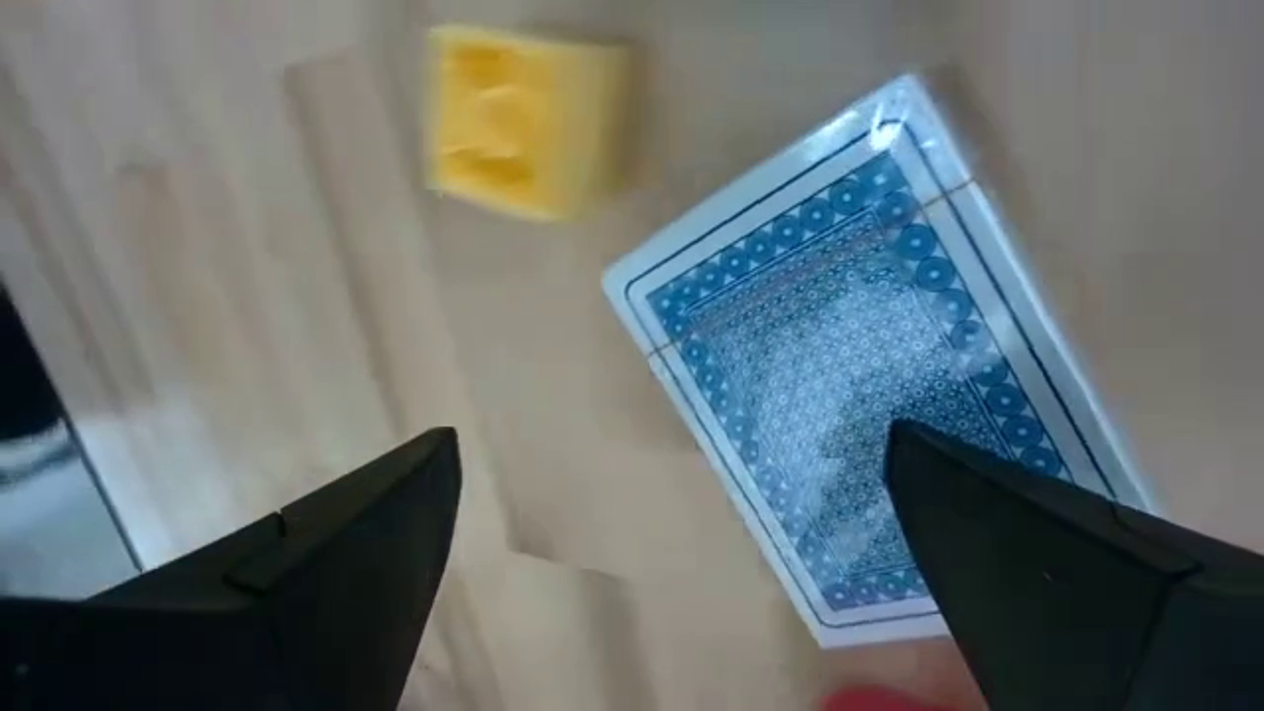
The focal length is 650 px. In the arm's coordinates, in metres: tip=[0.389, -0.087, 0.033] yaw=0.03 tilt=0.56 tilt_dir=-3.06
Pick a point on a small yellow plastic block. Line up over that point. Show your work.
Small yellow plastic block: at (524, 119)
Where the gripper would land: (755, 396)
Offset right in the image: about -0.046 m
Offset up in the image: about 0.052 m
Image right, in the arm's axes = (cos(yaw), sin(yaw)) = (cos(0.03), sin(0.03)) = (1.000, 0.030)
Image up, in the arm's axes = (-sin(yaw), cos(yaw)) = (-0.030, 1.000)
Move = offset right * image right + offset up * image up = -0.046 * (1.000, 0.030) + 0.052 * (-0.030, 1.000) = (-0.048, 0.051) m
New position = tip + move = (0.389, -0.087) + (-0.048, 0.051) = (0.341, -0.036) m
Length of the move = sqrt((-0.048)^2 + 0.051^2) = 0.070 m
Lined up already (within 0.02 m)? 0.070 >= 0.02, so no
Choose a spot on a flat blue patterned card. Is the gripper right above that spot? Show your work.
Flat blue patterned card: at (869, 356)
Where the gripper would land: (755, 396)
Offset right in the image: about 0.020 m
Offset up in the image: about 0.013 m
Image right, in the arm's axes = (cos(yaw), sin(yaw)) = (cos(0.03), sin(0.03)) = (1.000, 0.030)
Image up, in the arm's axes = (-sin(yaw), cos(yaw)) = (-0.030, 1.000)
Move = offset right * image right + offset up * image up = 0.020 * (1.000, 0.030) + 0.013 * (-0.030, 1.000) = (0.020, 0.014) m
New position = tip + move = (0.389, -0.087) + (0.020, 0.014) = (0.409, -0.073) m
Length of the move = sqrt(0.020^2 + 0.014^2) = 0.024 m
Lined up (within 0.02 m)? 0.024 >= 0.02, so no
